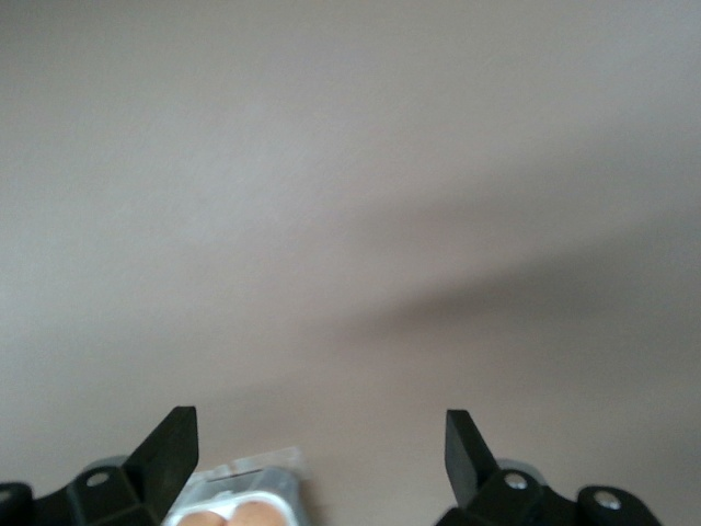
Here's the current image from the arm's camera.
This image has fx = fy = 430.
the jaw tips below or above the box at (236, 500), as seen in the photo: above
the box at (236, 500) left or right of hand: left
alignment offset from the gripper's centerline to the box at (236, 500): left: 7.6 cm, down: 13.4 cm
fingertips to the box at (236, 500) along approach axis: 13.8 cm
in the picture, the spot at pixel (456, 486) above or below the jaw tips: below
